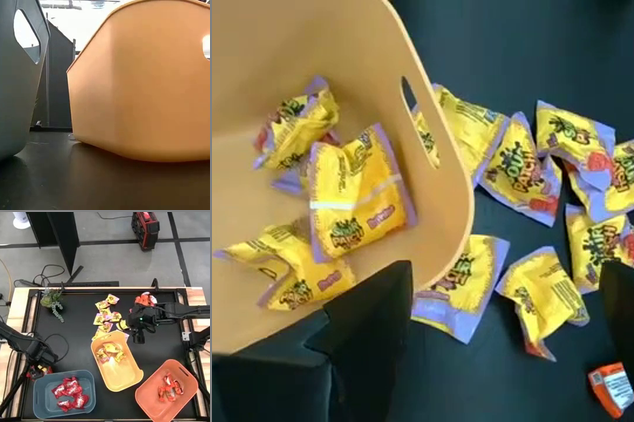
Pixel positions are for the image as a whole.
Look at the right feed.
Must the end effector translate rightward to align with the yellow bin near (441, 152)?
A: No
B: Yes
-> A
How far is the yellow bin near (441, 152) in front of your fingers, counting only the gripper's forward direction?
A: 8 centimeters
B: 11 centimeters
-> B
